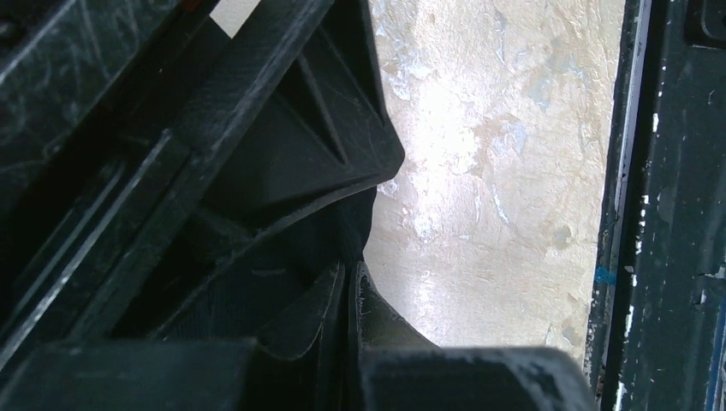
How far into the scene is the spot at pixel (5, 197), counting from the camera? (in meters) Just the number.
0.051
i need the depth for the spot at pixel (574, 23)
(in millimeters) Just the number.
197
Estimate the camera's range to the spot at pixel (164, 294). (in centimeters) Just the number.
7.0
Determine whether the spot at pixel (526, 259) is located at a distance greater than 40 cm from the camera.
nope
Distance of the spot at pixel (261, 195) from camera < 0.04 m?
nope
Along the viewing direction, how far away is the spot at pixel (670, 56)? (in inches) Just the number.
8.0
